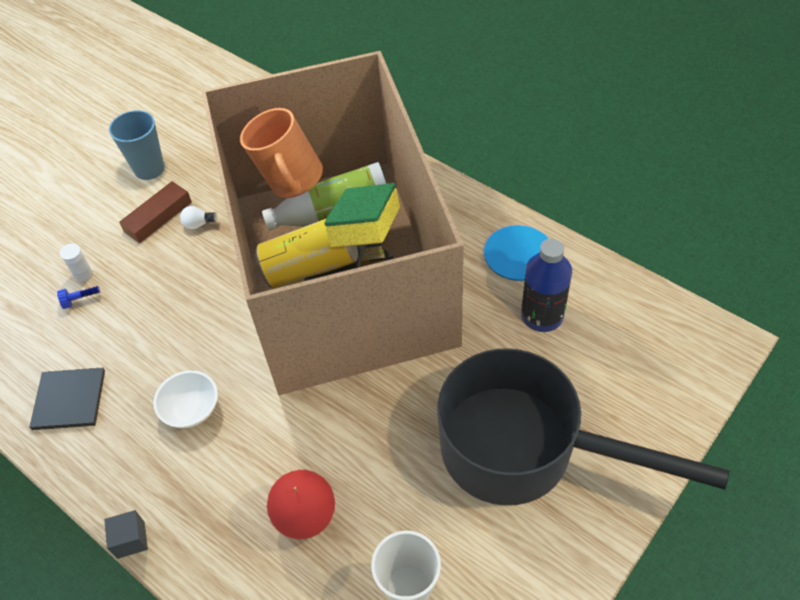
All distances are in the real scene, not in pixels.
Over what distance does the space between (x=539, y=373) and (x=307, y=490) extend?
323 millimetres

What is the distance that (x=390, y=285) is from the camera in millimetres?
1009

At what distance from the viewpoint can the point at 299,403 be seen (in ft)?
3.690

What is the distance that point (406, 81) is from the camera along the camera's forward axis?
8.596ft

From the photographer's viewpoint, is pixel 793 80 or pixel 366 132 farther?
pixel 793 80

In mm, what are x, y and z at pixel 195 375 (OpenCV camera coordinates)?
(-275, 102, 1132)

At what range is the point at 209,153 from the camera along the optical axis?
4.644 ft

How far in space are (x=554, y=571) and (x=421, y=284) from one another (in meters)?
0.371

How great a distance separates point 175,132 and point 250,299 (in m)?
0.612

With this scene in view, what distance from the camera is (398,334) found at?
1.097m

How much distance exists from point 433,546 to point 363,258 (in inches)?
17.13

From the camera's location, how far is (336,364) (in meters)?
1.113

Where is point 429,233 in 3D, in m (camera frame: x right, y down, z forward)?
(0.041, -0.092, 1.157)

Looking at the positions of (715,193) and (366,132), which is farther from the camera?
(715,193)

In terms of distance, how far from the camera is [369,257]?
1.195 meters

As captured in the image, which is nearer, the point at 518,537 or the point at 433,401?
the point at 518,537

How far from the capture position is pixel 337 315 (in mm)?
1027
